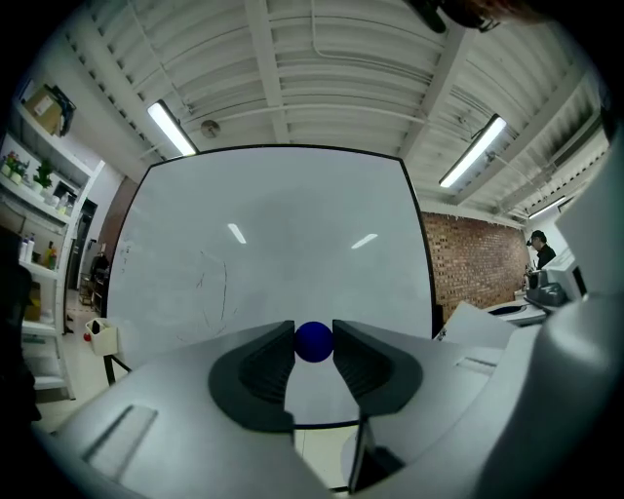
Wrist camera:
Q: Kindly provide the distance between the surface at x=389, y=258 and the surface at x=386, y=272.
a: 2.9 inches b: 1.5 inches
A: b
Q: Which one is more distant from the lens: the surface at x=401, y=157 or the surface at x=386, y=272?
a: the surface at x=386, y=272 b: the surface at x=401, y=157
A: b
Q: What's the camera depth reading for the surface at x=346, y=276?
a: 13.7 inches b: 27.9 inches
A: a
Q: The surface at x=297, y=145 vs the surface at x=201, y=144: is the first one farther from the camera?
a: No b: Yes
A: a
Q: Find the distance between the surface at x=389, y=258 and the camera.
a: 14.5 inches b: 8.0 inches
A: a
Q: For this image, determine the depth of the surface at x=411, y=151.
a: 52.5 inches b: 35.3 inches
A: a
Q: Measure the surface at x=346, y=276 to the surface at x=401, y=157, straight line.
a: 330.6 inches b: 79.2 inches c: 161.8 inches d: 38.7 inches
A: b
